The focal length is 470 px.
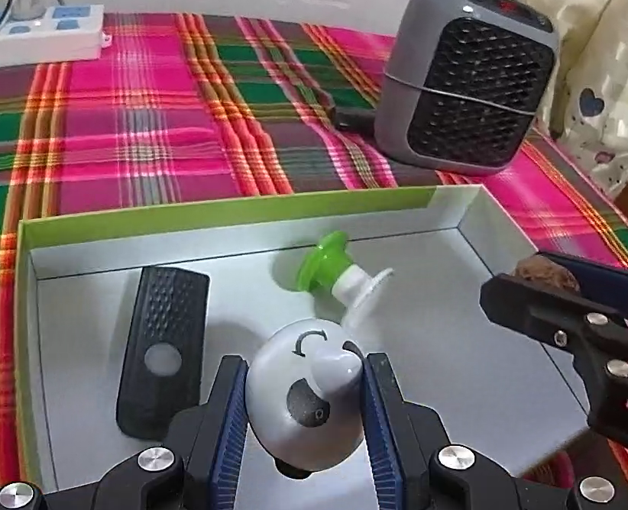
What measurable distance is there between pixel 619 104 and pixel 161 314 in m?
0.810

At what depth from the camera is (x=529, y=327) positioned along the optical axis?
14.6 centimetres

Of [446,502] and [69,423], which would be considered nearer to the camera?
[446,502]

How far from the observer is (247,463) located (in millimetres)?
155

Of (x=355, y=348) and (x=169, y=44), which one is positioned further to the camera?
(x=169, y=44)

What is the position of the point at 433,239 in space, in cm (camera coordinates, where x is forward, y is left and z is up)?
(26.8, -7.0, 0.9)

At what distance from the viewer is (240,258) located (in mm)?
220

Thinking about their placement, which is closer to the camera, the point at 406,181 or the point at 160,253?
the point at 160,253

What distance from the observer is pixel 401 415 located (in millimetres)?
92

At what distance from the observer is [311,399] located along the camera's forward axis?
0.109 metres

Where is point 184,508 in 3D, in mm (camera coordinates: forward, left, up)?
(70, 22, -44)

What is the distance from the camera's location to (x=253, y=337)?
19.2cm

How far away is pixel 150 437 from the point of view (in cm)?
14.5

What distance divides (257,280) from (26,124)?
0.186m

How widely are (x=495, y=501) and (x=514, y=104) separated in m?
0.283

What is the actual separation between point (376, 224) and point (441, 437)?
169 mm

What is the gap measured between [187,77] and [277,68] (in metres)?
0.086

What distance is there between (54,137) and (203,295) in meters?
0.162

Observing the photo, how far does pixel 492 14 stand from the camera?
242mm

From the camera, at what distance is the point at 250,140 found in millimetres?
290

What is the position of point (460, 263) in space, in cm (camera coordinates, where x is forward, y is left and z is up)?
(26.1, -8.4, -0.5)

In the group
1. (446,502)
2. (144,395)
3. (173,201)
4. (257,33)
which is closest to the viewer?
(446,502)

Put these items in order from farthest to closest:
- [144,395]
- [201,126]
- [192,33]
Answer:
1. [192,33]
2. [201,126]
3. [144,395]
